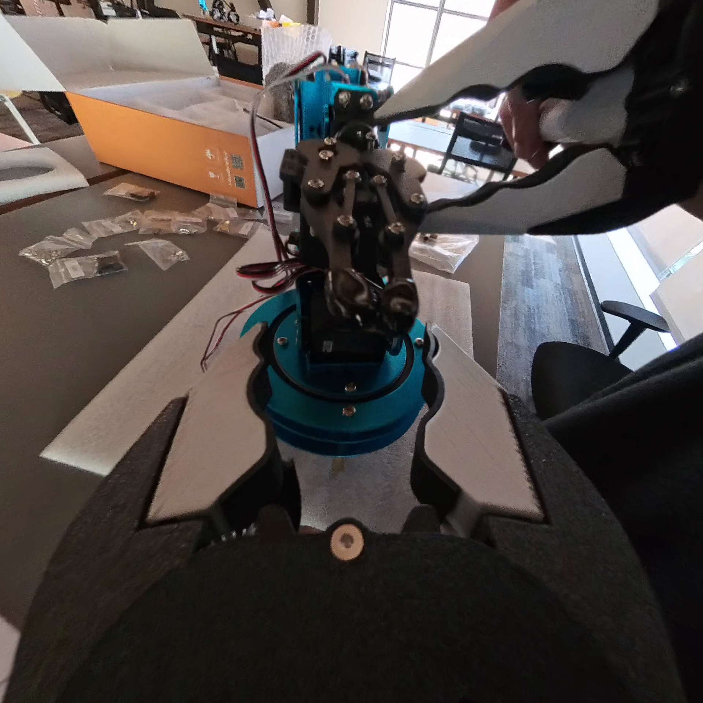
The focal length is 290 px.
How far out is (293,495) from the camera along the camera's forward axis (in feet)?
0.614

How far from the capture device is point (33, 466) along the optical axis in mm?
180

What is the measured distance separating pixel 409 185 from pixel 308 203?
1.43 inches

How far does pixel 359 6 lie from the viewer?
168.94 inches

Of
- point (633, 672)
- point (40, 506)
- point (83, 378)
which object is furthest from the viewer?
point (83, 378)

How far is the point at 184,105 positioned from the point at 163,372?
586 mm

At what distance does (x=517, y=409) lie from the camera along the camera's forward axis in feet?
0.277

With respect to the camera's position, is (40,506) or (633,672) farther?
(40,506)

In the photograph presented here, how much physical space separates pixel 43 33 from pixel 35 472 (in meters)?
0.889

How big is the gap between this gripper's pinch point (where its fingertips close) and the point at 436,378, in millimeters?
65

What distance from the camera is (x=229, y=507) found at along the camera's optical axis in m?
0.062

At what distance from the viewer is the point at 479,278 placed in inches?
15.49

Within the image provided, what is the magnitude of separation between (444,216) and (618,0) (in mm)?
82

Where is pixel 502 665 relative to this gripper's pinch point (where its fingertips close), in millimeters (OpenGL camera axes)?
(20, -56, 114)

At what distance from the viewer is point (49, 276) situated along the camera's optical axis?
28.6 centimetres

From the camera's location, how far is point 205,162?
406 mm

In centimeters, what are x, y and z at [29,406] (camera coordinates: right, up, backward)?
(-22.2, -3.8, -20.4)

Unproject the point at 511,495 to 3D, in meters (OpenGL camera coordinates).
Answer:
(0.034, -0.031, -0.063)

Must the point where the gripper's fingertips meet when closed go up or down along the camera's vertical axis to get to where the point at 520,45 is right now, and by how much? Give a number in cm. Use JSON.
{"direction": "up", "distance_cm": 9.4}

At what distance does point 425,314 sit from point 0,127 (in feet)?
14.460

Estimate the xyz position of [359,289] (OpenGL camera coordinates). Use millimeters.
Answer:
(2, 18, -84)

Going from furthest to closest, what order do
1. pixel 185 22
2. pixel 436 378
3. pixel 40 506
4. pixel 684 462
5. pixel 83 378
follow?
1. pixel 185 22
2. pixel 83 378
3. pixel 40 506
4. pixel 684 462
5. pixel 436 378

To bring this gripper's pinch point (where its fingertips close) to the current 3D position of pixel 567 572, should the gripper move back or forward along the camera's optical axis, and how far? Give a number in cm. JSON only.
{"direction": "back", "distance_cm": 10.1}

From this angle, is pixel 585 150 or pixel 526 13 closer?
pixel 526 13

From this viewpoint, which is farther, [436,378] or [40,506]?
[40,506]

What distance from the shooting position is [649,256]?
2079mm

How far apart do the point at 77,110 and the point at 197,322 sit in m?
0.425
